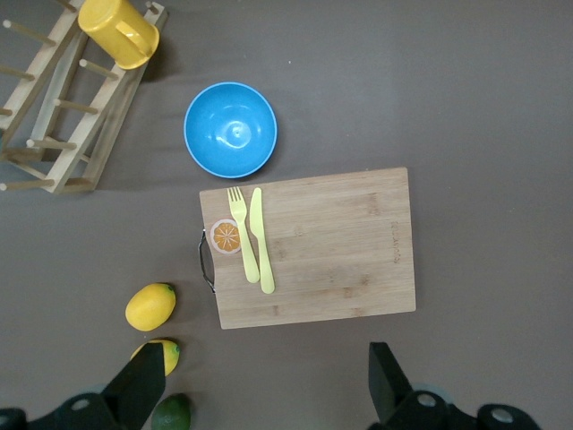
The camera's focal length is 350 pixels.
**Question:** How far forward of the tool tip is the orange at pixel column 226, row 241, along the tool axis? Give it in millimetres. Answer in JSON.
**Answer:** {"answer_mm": 393}

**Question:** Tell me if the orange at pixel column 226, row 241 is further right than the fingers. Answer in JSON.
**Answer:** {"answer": false}

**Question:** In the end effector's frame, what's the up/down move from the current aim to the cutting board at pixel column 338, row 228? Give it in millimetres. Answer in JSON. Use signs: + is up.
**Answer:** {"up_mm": 12}

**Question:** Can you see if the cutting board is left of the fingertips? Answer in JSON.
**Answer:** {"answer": false}

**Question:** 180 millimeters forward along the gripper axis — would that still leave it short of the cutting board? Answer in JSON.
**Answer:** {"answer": true}

